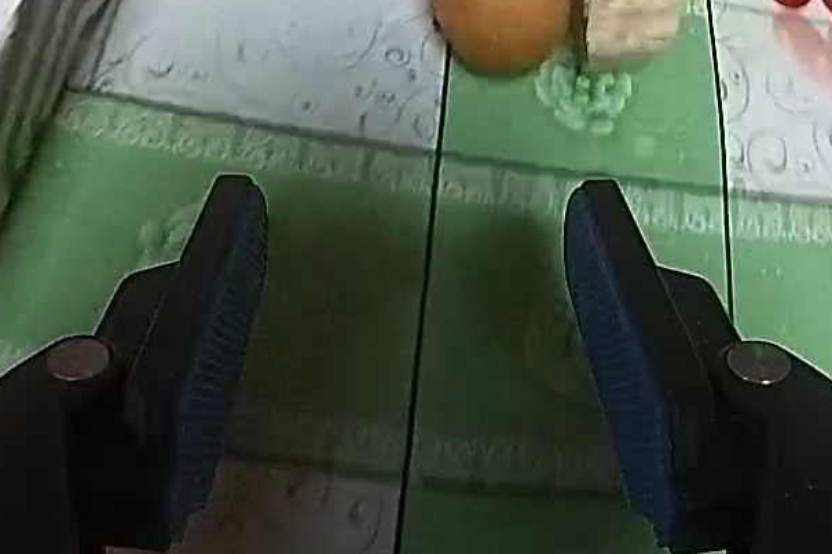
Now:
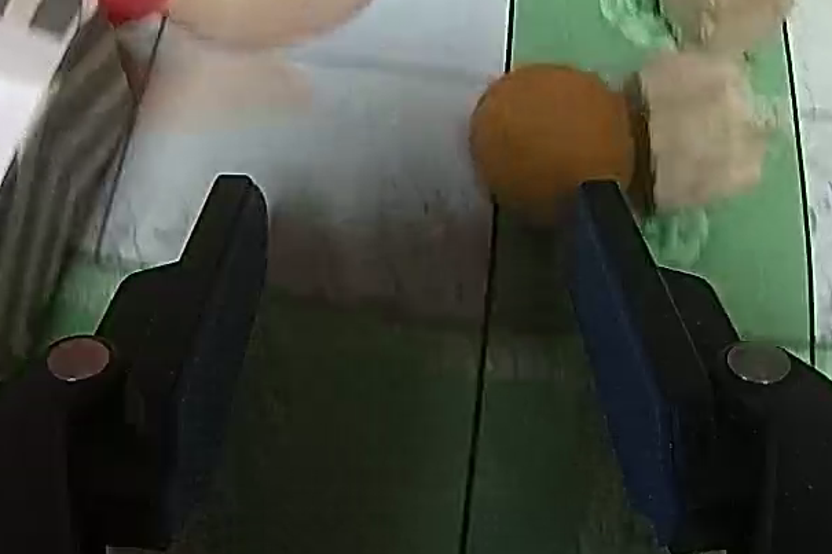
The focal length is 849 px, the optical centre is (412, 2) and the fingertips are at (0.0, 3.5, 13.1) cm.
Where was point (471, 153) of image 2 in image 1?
[427, 8]
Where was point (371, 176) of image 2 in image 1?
[340, 27]
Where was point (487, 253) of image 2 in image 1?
[440, 91]
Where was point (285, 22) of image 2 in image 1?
out of view
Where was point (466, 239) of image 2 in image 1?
[422, 79]
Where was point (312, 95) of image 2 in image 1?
out of view
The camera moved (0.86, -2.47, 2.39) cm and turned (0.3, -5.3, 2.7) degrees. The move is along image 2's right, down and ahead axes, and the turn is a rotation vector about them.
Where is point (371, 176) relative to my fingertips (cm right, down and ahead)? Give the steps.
In image 1: (340, 27)
Lens distortion: small
Corrected for the turn = (340, 27) rotated by (-0.3, 5.3, -2.7) degrees = (420, 33)
Shift in y = 33 − 176 = -143 px
Pixels from centre = 33 − 2 = 31 px
Depth = (focal length × move down − pixels from centre × move ahead) ÷ shift = (849 × (-2.47) − 31 × 2.39) ÷ (-143) = (-2097.03 − 74.09) ÷ (-143) = -2171.12 ÷ (-143) = 15.2 cm
Right of the camera = (x − centre x) × depth ÷ focal length = (371 − 412) × 15.2 ÷ 849 = -0.7 cm
Down from the camera = (y − centre y) × depth ÷ focal length = (176 − 2) × 15.2 ÷ 849 = 3.1 cm
Offset = (right, down, depth) − fingertips = (-0.7, 3.1, 15.2) − (0.0, 3.5, 13.1) = (-0.7, -0.4, 2.1) cm
If I closed now, would that point be between the fingertips? no
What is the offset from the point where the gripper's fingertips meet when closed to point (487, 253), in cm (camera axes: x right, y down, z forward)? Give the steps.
In image 1: (440, 91)
Lens distortion: small
Corrected for the turn = (440, 91) rotated by (-0.3, 5.3, -2.7) degrees = (523, 93)
Shift in y = 93 − 253 = -160 px
Pixels from centre = 93 − 2 = 91 px
Depth = (focal length × move down − pixels from centre × move ahead) ÷ shift = (849 × (-2.47) − 91 × 2.39) ÷ (-160) = (-2097.03 − 217.49) ÷ (-160) = -2314.52 ÷ (-160) = 14.5 cm
Right of the camera = (x − centre x) × depth ÷ focal length = (487 − 412) × 14.5 ÷ 849 = 1.3 cm
Down from the camera = (y − centre y) × depth ÷ focal length = (253 − 2) × 14.5 ÷ 849 = 4.3 cm
Offset = (right, down, depth) − fingertips = (1.3, 4.3, 14.5) − (0.0, 3.5, 13.1) = (1.3, 0.8, 1.4) cm
If I closed now, would that point be between the fingertips? maybe
